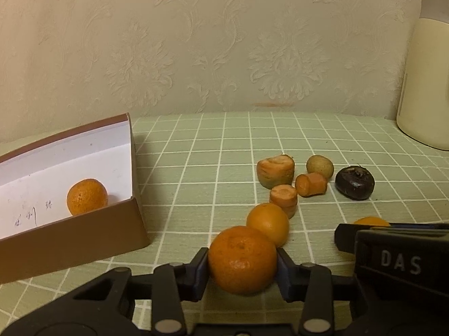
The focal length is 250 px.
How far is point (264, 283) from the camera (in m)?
0.131
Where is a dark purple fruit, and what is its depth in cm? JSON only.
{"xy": [355, 182], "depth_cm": 22.2}
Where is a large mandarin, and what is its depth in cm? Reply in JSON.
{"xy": [241, 253], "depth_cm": 13.0}
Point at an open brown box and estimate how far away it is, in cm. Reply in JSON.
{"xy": [80, 239], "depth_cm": 15.2}
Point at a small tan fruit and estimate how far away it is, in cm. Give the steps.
Position in the image: (320, 165)
Edge pixels: (307, 160), (333, 172)
Apparent size = √((333 - 307)² + (172 - 160)²) = 29 px
Physical size ≈ 2.8 cm
Distance from the camera = focal length · physical size / apparent size = 250 · 2.8 / 29 = 24.1 cm
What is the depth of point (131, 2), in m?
0.306
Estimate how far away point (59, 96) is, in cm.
38.9
